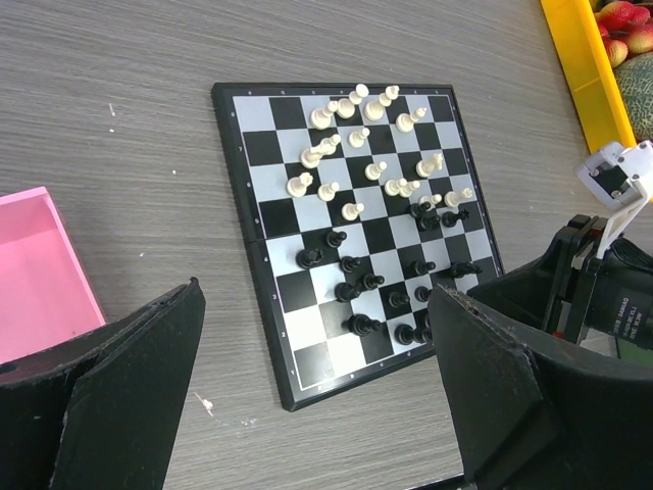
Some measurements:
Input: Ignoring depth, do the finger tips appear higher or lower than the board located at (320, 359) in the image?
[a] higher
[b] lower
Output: [a] higher
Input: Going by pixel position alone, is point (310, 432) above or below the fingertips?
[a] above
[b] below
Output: [b] below
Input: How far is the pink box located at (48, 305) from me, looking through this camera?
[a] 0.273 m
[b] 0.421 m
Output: [a] 0.273 m
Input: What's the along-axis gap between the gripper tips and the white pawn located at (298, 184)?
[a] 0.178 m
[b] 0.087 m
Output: [a] 0.178 m
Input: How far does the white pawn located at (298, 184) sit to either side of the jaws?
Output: 0.020 m left.
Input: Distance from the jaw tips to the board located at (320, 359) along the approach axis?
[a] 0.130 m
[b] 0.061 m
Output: [b] 0.061 m
